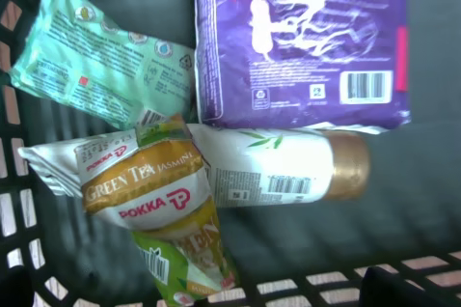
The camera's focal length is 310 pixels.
Only counting the approach direction, the purple pack at 302,63 is forward of the fingertip plane by 0.120 m.
The TCP, moving up or down in the tool frame to center on the purple pack at 302,63, needs to go 0.051 m up.
The off-center distance of the purple pack at 302,63 from the gripper centerline is 0.065 m to the right.
